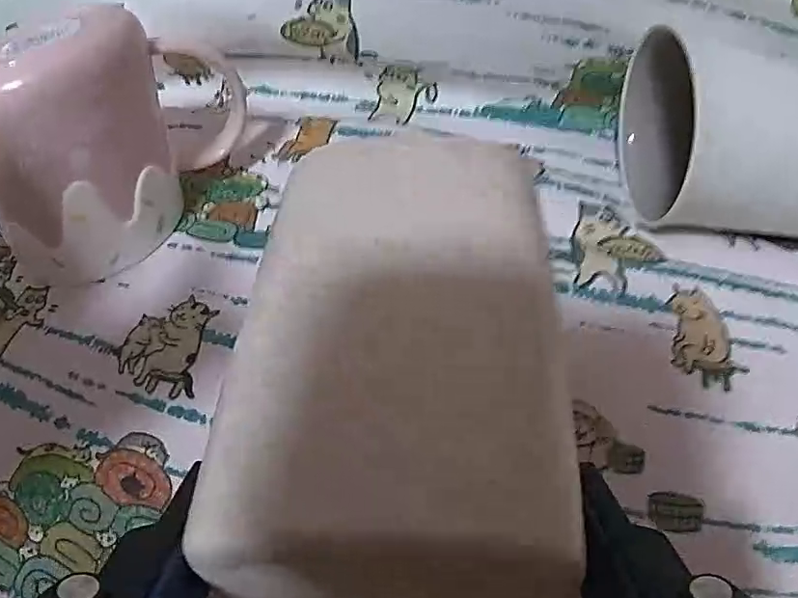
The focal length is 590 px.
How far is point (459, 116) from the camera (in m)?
0.29
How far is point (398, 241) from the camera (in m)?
0.11
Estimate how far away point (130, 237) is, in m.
0.21
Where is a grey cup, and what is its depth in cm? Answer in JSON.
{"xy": [762, 149], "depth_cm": 17.1}
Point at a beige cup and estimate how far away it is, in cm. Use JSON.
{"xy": [396, 380], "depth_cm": 9.3}
